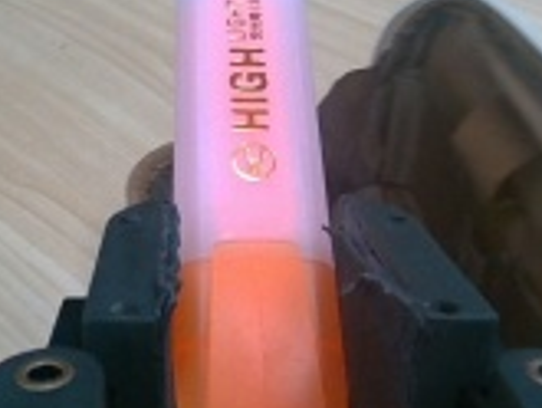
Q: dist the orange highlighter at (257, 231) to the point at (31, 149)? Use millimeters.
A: 260 mm
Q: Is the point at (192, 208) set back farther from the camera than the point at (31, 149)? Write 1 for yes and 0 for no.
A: 0
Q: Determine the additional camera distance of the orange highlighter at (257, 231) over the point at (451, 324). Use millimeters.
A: 28 mm
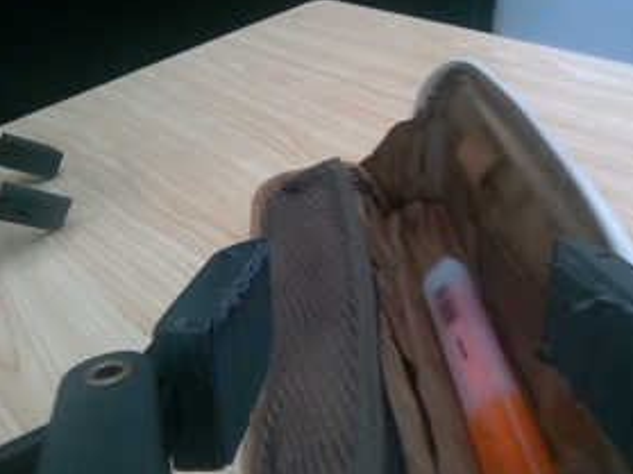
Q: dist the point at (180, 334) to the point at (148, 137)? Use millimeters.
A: 397 mm
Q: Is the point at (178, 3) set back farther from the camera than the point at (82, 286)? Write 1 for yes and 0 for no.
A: 1
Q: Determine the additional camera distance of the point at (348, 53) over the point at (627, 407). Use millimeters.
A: 445 mm
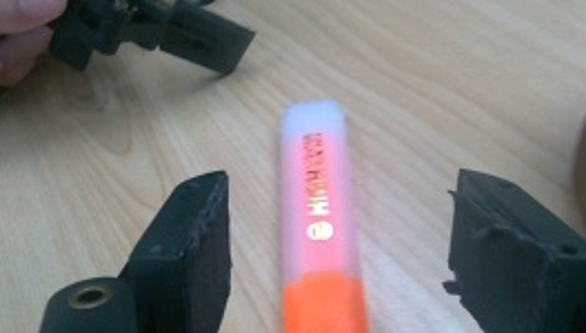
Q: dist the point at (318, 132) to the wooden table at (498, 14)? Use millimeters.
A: 126 mm
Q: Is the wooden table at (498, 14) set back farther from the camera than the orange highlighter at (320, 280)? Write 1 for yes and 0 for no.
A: 1
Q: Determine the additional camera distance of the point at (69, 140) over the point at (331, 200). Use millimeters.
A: 62 mm
